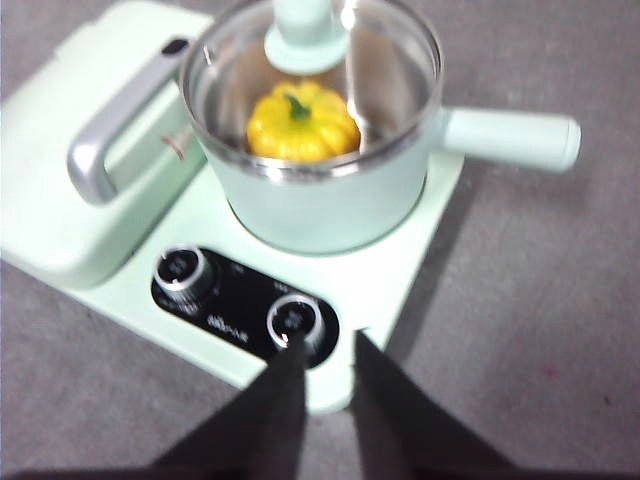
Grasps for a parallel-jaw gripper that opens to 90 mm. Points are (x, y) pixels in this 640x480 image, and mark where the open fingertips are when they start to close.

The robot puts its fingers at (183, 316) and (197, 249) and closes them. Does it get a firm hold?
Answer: No

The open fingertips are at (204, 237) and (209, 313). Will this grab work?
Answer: No

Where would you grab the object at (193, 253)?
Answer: [[183, 242], [189, 318]]

